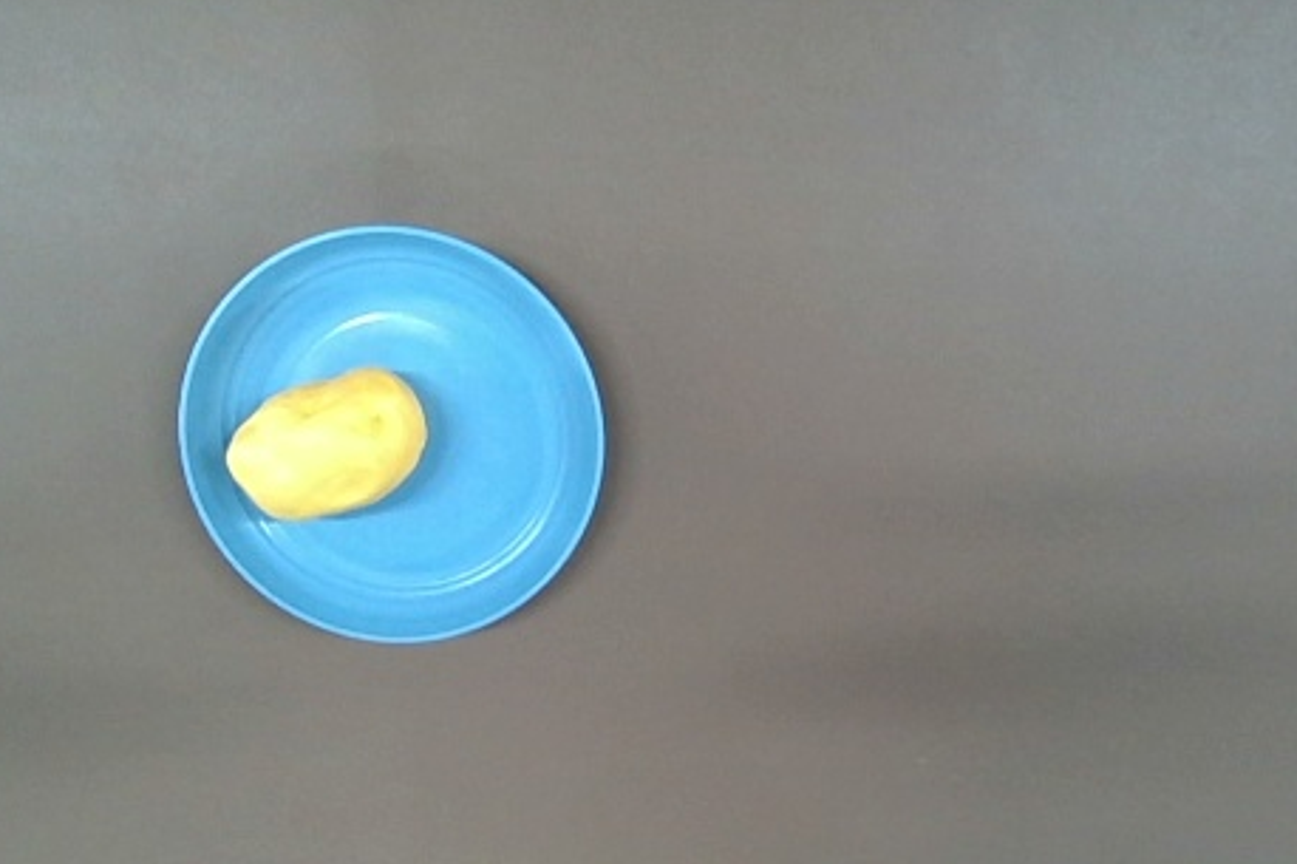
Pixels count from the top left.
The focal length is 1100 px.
Length of the yellow potato (longest side) (mm)? Just the number.
=> 89
Give me the width of the plate seen at (460, 548), please. (in mm) Just the number.
=> 199
Taking depth into account, what's the distance between the plate seen at (460, 548) and the yellow potato seen at (329, 448) (mm)? Just the number.
=> 89
